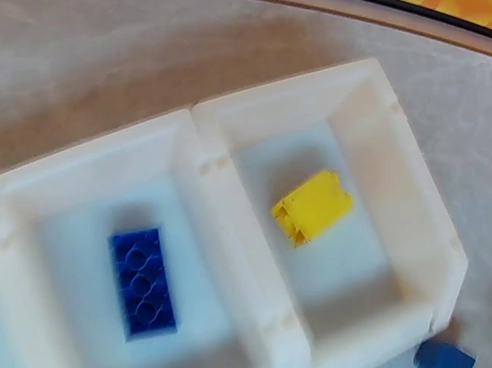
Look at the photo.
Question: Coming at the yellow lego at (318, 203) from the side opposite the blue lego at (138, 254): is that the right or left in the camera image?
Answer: Right.

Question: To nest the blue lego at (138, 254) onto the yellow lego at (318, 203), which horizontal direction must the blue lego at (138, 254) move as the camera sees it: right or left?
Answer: Right.

